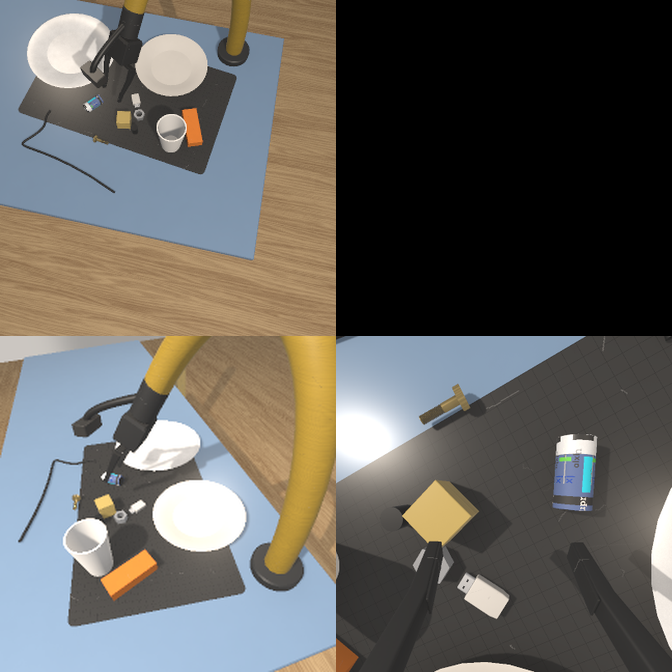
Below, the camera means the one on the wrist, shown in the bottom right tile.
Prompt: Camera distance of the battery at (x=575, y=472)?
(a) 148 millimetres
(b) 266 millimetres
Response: a

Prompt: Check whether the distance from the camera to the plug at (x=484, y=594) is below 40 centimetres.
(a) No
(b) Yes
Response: b

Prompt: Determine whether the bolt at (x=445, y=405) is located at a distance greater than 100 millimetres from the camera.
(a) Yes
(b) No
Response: a

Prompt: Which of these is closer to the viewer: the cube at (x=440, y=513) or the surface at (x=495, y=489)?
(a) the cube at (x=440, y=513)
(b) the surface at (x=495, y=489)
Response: a

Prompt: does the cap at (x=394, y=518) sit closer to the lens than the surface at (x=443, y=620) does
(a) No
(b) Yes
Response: b

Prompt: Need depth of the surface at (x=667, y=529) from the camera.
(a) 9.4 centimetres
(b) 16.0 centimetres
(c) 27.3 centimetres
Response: b

